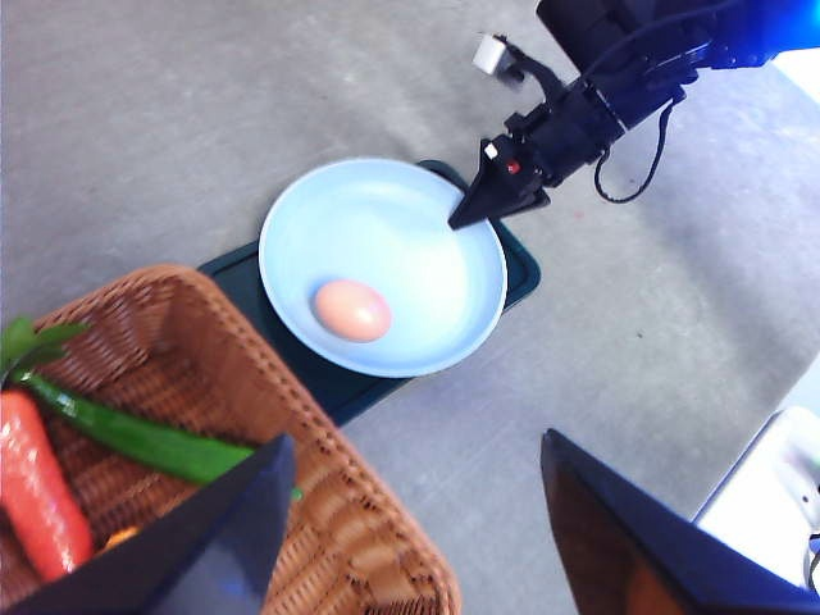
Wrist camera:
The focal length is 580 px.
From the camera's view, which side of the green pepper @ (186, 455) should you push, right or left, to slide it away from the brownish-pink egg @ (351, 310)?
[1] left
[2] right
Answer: [2]
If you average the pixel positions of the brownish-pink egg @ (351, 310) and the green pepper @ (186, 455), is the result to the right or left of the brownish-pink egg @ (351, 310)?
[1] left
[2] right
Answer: [1]
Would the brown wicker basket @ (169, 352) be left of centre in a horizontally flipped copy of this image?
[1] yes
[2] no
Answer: [2]
